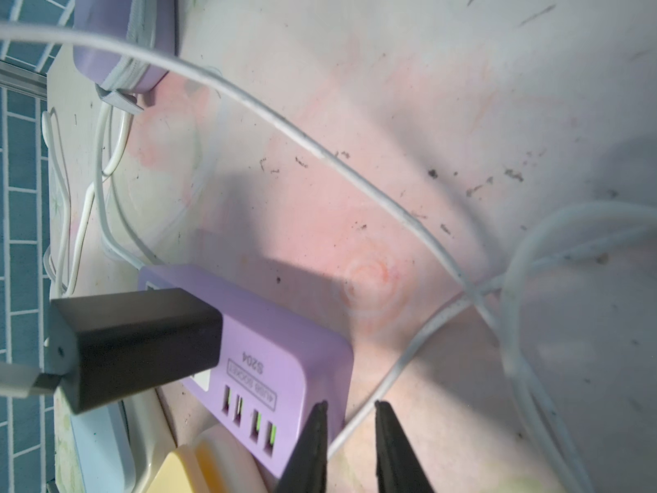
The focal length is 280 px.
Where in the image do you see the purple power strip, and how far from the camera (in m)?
(283, 362), 0.108 m

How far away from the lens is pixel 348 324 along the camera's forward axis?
126mm

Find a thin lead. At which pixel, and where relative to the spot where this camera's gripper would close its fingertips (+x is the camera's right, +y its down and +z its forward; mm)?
[398, 362], offset (22, -9, 18)

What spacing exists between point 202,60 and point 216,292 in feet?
0.52

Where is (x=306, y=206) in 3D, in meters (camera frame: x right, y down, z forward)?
(-0.011, -0.019, 0.143)

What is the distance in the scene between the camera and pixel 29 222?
0.56 meters

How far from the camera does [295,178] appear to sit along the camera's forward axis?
148 millimetres

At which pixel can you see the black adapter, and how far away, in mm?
(134, 336), 107 mm

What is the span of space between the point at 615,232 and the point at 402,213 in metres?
0.06

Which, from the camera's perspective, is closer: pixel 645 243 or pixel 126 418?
pixel 645 243

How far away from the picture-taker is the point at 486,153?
92mm

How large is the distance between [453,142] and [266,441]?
133mm

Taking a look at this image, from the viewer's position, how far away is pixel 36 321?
1.861 feet

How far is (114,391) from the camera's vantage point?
10.5 centimetres

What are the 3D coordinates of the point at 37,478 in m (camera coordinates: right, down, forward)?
(-0.560, 0.417, 0.558)

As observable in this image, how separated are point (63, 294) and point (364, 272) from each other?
536mm

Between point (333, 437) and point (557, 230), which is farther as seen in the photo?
point (333, 437)

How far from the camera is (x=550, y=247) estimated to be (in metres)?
0.08

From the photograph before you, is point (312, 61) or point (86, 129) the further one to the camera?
point (86, 129)

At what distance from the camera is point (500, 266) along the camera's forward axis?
0.292ft
